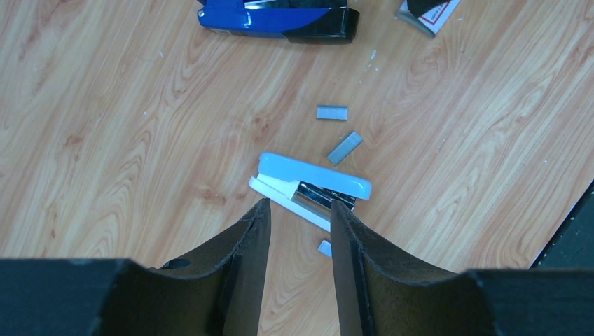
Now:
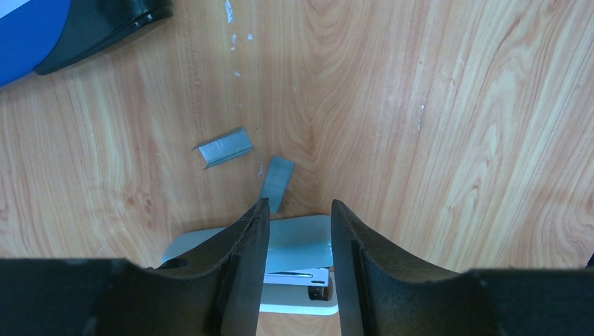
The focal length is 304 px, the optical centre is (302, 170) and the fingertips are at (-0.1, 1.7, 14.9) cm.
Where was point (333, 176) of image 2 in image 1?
[380, 157]
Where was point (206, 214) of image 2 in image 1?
[295, 148]
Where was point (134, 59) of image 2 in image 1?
[316, 53]
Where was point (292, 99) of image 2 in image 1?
[380, 106]
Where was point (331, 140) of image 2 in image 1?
[389, 137]
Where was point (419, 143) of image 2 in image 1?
[435, 160]
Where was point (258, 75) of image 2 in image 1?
[370, 87]
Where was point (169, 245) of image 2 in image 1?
[257, 158]
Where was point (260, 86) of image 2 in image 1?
[368, 92]
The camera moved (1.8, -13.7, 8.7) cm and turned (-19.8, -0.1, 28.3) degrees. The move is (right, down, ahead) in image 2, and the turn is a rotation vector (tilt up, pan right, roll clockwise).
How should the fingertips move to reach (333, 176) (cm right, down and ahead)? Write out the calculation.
Same point in image 1: (380, 157)
Lens distortion: small
Corrected for the turn = (380, 157) rotated by (19.8, 0.1, -28.3) degrees = (344, 9)
Shift in y = 9 - 176 = -167 px
Pixels from centre = 9 - 170 = -161 px
Depth = (focal length * move down - pixels from centre * move ahead) / shift = (304 * (-13.7) - (-161) * 8.7) / (-167) = (-4164.8 - (-1400.7)) / (-167) = -2764.1 / (-167) = 16.6 cm
Right of the camera = (x - centre x) * depth / focal length = (333 - 302) * 16.6 / 304 = 1.7 cm
Down from the camera = (y - centre y) * depth / focal length = (176 - 170) * 16.6 / 304 = 0.3 cm
From the fingertips = (right, down, depth) - fingertips = (1.7, 0.3, 16.6) - (-0.1, 1.7, 14.9) = (1.8, -1.4, 1.7) cm
Would the fingertips close on that exact spot? no
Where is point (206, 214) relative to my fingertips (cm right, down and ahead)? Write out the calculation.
Same point in image 1: (295, 148)
Lens distortion: small
Corrected for the turn = (295, 148) rotated by (19.8, 0.1, -28.3) degrees = (257, 46)
Shift in y = 46 - 214 = -168 px
Pixels from centre = 46 - 170 = -124 px
Depth = (focal length * move down - pixels from centre * move ahead) / shift = (304 * (-13.7) - (-124) * 8.7) / (-168) = (-4164.8 - (-1078.8)) / (-168) = -3086 / (-168) = 18.4 cm
Right of the camera = (x - centre x) * depth / focal length = (206 - 302) * 18.4 / 304 = -5.8 cm
Down from the camera = (y - centre y) * depth / focal length = (214 - 170) * 18.4 / 304 = 2.7 cm
From the fingertips = (right, down, depth) - fingertips = (-5.8, 2.7, 18.4) - (-0.1, 1.7, 14.9) = (-5.7, 1.0, 3.5) cm
Would the fingertips close on that exact spot? no
